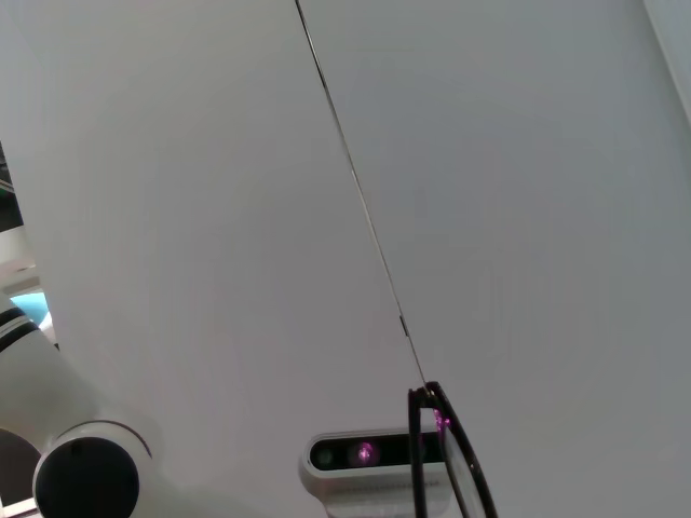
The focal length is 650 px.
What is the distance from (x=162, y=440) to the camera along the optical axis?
752 mm

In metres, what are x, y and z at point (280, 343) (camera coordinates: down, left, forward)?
(0.096, 0.084, 0.753)

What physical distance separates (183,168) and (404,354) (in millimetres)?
336

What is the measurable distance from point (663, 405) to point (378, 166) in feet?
1.356

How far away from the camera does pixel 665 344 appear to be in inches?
28.76

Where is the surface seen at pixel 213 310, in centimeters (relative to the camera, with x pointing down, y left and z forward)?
(5.8, 16.2, 75.9)

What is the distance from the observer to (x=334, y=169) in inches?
29.81

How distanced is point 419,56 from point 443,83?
0.042 meters

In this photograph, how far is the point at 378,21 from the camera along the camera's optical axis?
0.760m

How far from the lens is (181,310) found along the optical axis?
0.760 m

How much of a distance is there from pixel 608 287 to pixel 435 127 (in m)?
0.265

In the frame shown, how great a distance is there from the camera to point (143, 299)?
2.505ft

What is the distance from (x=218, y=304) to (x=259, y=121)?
21.9 cm

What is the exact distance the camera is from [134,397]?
75.7 centimetres

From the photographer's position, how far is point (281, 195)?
760 millimetres

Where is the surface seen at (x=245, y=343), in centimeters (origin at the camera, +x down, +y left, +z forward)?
(9.6, 12.4, 75.5)

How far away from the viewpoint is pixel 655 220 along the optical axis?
28.96 inches

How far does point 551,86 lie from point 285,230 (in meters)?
0.344
